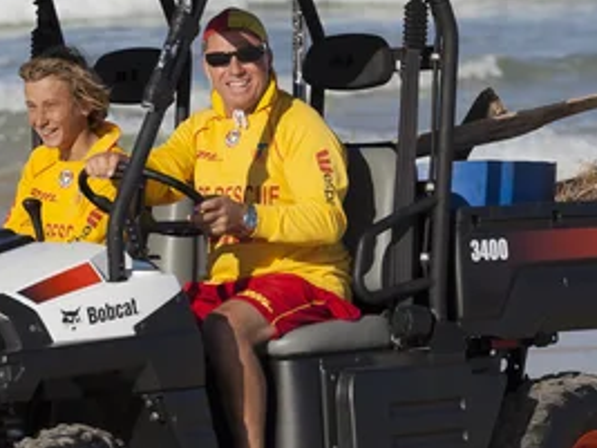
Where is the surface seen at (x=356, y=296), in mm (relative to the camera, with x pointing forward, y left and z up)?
(16753, -157, -197)

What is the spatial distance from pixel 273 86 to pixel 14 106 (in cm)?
2910

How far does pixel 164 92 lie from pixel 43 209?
1.60 metres

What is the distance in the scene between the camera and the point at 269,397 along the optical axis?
53.5 feet

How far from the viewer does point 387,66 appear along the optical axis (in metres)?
16.5

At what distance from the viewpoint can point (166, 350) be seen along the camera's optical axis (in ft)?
50.7

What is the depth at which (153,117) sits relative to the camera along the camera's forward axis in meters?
15.1

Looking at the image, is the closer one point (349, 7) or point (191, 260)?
point (191, 260)

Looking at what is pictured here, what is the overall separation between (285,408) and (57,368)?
1.52 meters

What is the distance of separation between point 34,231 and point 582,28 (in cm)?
3498

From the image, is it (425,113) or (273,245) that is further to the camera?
(425,113)

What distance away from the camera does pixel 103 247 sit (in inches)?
610

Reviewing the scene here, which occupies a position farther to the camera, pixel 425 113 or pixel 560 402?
pixel 425 113

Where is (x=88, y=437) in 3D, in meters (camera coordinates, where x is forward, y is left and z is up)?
(15.10, 0.51, -0.52)

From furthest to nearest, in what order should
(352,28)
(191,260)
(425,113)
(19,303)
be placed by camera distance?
(352,28), (425,113), (191,260), (19,303)

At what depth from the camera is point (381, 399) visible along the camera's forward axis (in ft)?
53.9

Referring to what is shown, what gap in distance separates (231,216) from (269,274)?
83cm

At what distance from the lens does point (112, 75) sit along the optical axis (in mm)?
17964

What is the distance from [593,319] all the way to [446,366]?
0.80 m

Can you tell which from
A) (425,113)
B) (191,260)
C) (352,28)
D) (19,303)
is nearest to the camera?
(19,303)

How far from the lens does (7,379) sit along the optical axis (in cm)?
1450

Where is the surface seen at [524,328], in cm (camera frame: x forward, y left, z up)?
(1706, -62, -29)

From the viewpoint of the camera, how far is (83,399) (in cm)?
1576
